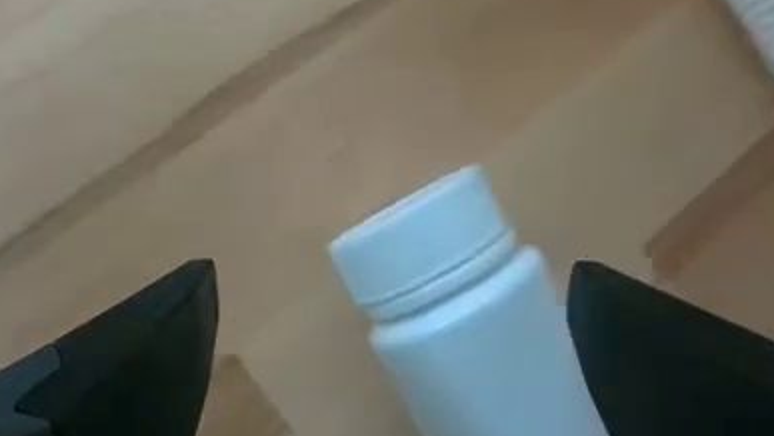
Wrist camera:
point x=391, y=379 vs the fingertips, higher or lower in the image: Lower.
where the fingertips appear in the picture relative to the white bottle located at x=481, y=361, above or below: Above.
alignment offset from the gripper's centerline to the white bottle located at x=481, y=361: 2 cm to the right, 2 cm down.
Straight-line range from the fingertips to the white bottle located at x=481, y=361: 3 cm.
